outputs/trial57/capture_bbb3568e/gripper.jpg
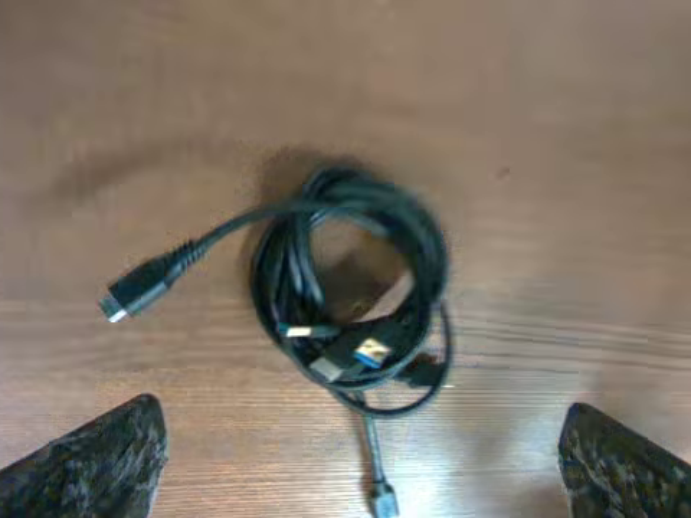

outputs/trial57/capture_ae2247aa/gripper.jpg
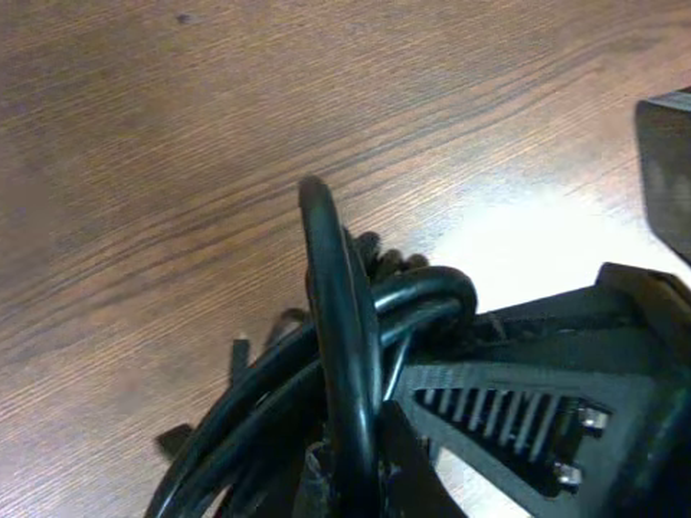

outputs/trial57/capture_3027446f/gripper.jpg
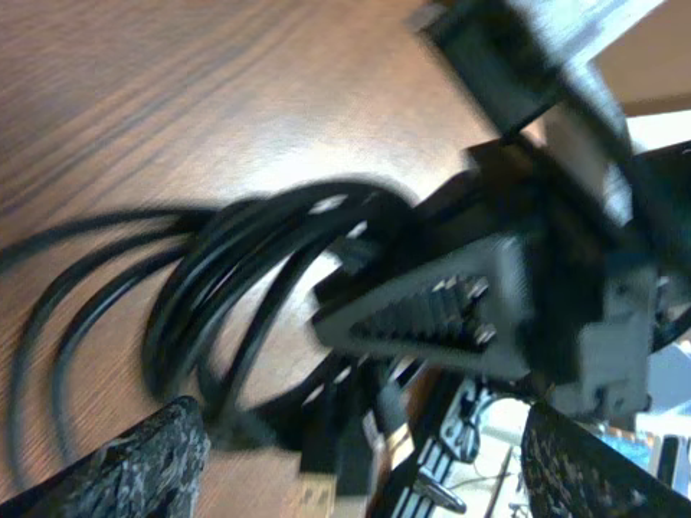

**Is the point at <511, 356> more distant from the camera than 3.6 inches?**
Yes

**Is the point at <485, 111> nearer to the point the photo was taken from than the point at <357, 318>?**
Yes

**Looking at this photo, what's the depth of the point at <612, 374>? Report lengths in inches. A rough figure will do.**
The point at <612, 374> has a depth from the camera of 5 inches.

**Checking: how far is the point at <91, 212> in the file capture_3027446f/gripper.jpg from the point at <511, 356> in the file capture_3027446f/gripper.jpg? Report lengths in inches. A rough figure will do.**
As the crow flies, the point at <91, 212> in the file capture_3027446f/gripper.jpg to the point at <511, 356> in the file capture_3027446f/gripper.jpg is 8 inches.

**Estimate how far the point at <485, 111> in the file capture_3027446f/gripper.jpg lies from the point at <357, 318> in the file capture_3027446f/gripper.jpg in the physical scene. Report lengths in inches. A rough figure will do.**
The distance of the point at <357, 318> in the file capture_3027446f/gripper.jpg from the point at <485, 111> in the file capture_3027446f/gripper.jpg is about 3 inches.

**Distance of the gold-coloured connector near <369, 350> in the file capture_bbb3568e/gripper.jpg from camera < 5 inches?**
No

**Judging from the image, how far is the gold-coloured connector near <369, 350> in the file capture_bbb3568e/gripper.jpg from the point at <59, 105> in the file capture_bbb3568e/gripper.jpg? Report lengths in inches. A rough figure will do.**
The vector from the gold-coloured connector near <369, 350> in the file capture_bbb3568e/gripper.jpg to the point at <59, 105> in the file capture_bbb3568e/gripper.jpg has a length of 8 inches.

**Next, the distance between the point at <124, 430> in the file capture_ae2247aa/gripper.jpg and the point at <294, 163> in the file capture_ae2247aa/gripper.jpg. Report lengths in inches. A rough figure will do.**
Going straight from the point at <124, 430> in the file capture_ae2247aa/gripper.jpg to the point at <294, 163> in the file capture_ae2247aa/gripper.jpg covers 7 inches.

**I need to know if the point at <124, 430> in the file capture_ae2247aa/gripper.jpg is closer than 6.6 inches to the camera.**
No

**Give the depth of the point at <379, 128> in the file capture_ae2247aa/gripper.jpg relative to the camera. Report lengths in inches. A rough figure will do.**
The estimated depth of the point at <379, 128> in the file capture_ae2247aa/gripper.jpg from the camera is 12 inches.

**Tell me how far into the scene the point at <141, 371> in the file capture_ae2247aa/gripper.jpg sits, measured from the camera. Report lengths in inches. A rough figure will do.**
The distance between the camera and the point at <141, 371> in the file capture_ae2247aa/gripper.jpg comes out to 11 inches.

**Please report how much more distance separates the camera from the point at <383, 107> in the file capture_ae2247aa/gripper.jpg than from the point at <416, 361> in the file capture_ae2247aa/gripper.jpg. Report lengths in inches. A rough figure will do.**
The point at <383, 107> in the file capture_ae2247aa/gripper.jpg is farther from the camera than the point at <416, 361> in the file capture_ae2247aa/gripper.jpg by 6 inches.

